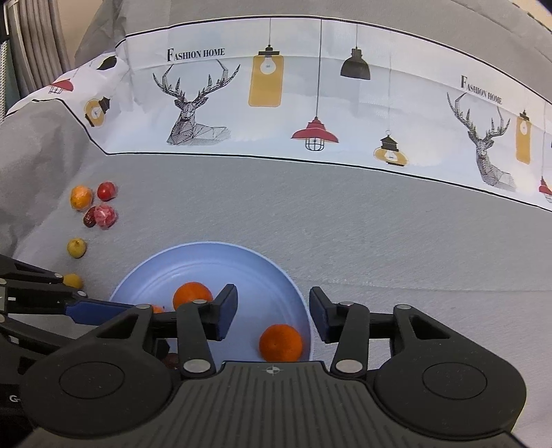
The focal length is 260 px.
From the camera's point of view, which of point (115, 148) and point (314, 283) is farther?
point (115, 148)

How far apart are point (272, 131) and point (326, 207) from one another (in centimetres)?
19.3

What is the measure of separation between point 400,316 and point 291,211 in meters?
0.252

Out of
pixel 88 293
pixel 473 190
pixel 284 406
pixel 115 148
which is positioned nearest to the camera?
pixel 284 406

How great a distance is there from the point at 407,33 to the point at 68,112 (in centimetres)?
65.9

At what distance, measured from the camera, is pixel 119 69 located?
0.423 metres

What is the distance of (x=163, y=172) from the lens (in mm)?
382

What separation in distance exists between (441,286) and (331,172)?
0.227 meters

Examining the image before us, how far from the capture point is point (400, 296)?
245 millimetres

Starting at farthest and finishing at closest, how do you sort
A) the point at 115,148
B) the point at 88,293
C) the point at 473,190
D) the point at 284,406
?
the point at 115,148
the point at 473,190
the point at 88,293
the point at 284,406

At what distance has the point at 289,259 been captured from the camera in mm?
279

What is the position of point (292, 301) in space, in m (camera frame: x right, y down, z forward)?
(0.016, 0.065, 0.228)

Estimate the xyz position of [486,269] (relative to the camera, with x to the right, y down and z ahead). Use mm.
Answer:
(288, 53, 257)

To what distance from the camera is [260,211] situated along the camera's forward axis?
32.6 centimetres

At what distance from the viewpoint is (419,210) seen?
1.071 ft

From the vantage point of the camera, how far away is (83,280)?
25.1 centimetres

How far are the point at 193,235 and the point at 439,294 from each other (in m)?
0.298

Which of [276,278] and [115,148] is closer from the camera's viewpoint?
[276,278]

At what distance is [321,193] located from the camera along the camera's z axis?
0.346 metres

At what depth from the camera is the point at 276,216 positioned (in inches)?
12.60

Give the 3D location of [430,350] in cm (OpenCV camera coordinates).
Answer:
(4.4, 3.4, 5.6)

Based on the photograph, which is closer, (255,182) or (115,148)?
(255,182)

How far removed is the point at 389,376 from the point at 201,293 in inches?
7.96
